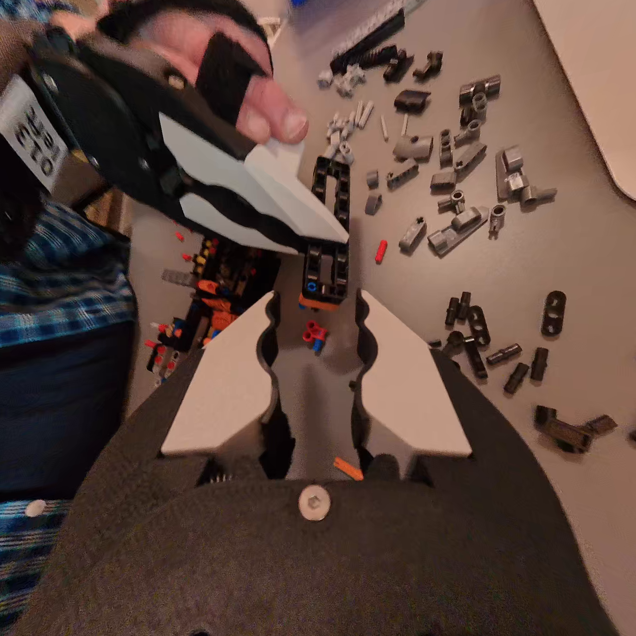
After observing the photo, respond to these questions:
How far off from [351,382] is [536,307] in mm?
109

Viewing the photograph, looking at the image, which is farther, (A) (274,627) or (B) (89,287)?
(B) (89,287)

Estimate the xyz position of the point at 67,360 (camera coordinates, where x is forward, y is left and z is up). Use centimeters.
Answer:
(23.3, 21.9, -3.7)

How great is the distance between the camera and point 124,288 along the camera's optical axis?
1.032 feet

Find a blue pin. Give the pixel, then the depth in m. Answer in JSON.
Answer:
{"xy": [318, 346], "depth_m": 0.187}

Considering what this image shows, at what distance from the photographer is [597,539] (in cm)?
11.0

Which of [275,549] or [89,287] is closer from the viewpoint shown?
[275,549]

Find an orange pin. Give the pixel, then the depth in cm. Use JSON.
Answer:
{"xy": [347, 468], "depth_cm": 15.7}

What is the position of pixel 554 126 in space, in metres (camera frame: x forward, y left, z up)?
(0.161, -0.142, 0.115)

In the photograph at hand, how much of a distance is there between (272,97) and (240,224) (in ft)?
0.213

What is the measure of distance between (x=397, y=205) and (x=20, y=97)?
20.5cm

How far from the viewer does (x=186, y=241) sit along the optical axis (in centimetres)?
30.1

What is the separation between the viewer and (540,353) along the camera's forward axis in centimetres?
13.1

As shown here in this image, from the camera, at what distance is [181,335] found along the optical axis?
21.3 centimetres

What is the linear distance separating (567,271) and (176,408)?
188 millimetres

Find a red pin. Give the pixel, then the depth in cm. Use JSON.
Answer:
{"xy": [381, 251], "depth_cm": 18.5}

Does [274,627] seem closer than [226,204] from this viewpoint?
Yes

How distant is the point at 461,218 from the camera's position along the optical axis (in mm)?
164

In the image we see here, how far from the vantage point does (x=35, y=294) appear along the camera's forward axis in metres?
0.243

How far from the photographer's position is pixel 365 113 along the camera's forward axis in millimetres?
226
